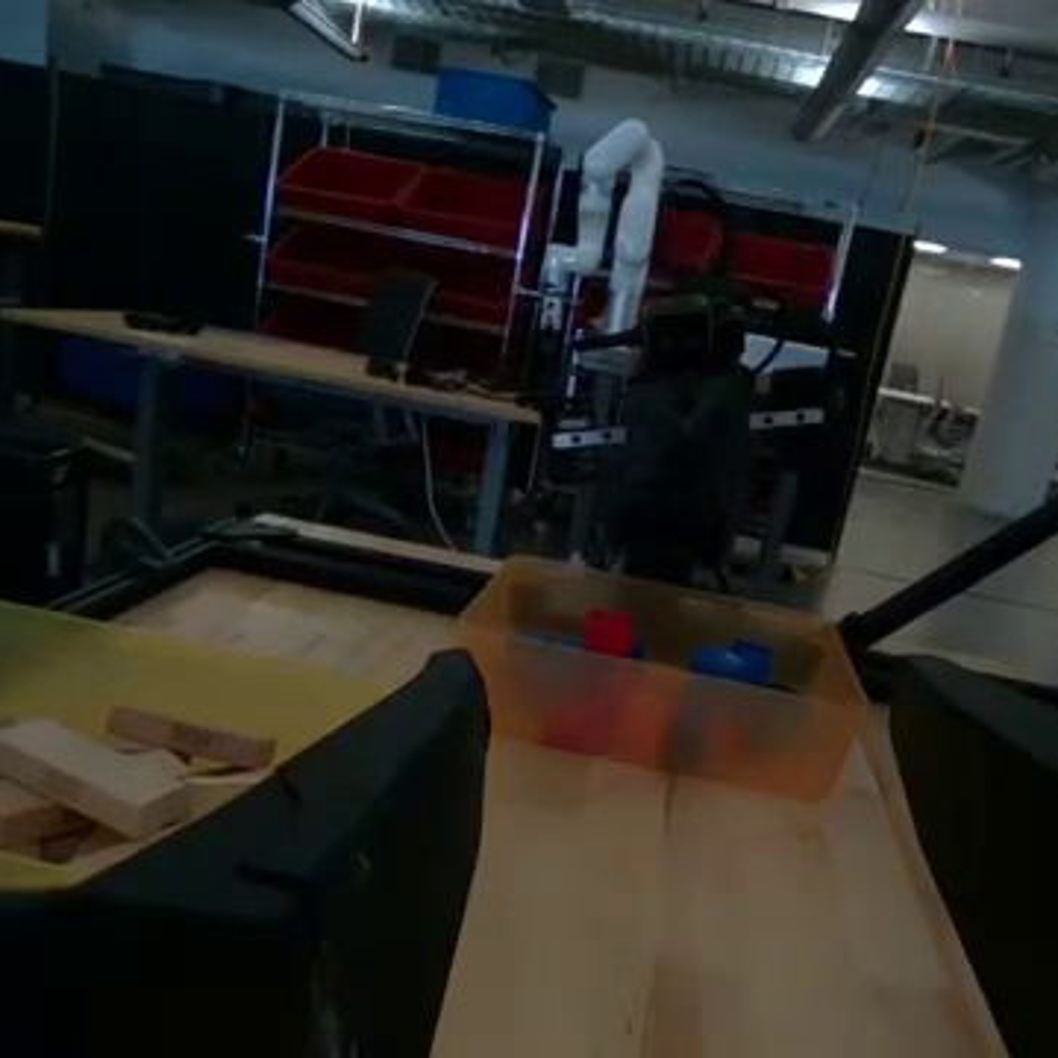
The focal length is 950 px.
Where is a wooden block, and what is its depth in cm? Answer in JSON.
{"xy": [116, 789], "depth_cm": 35.8}
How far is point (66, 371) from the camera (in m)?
3.697
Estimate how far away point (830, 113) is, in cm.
476.6
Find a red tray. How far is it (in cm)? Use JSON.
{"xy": [336, 180], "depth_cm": 402.5}
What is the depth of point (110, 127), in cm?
373.1
